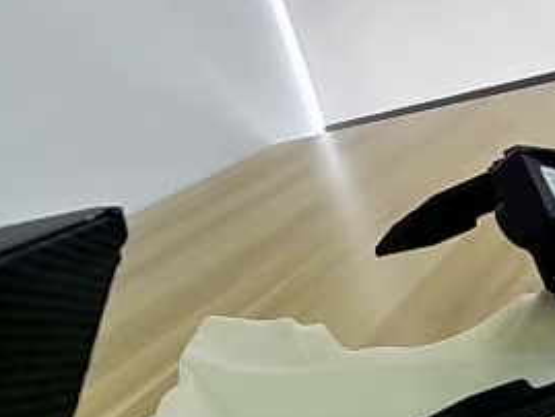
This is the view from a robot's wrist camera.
Input: From this vantage point, how far off is the spot at pixel (x=155, y=108)?
A) 183.2 cm
B) 808.3 cm
C) 87.2 cm
D) 384.8 cm
Output: C)
Input: Which sits closer to the camera, the spot at pixel (x=62, y=19) or the spot at pixel (x=27, y=380), in this frame?
A) the spot at pixel (x=62, y=19)
B) the spot at pixel (x=27, y=380)
Output: B)
Input: Determine whether the spot at pixel (x=520, y=5) is positioned at a distance of less than 100 cm from the camera.
A) No
B) Yes
Output: B)
Input: Q: distance between the spot at pixel (x=36, y=19) and the spot at pixel (x=62, y=19)?
A) 3.3 cm
B) 6.6 cm
Output: A)
Input: Please report the distance between the lens and the spot at pixel (x=79, y=36).
A) 79.7 cm
B) 50.0 cm
Output: A)
